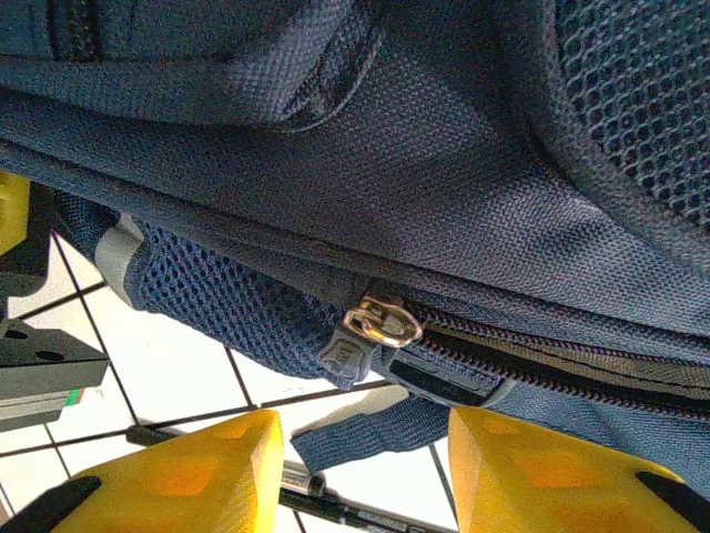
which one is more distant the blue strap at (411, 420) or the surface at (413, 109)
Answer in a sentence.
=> Out of the blue strap at (411, 420) and the surface at (413, 109), the one further from the camera is the blue strap at (411, 420).
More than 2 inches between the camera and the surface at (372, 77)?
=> yep
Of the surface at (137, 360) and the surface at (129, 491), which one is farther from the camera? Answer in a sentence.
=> Depth comparison of the surface at (129, 491) and the surface at (137, 360): the farther is the surface at (137, 360).
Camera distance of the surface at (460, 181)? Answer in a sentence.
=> In camera coordinates, the surface at (460, 181) has a depth of 3.2 inches.
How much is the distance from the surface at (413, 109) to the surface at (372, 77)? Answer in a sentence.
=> The segment joining the surface at (413, 109) and the surface at (372, 77) has a length of 0.4 inches.
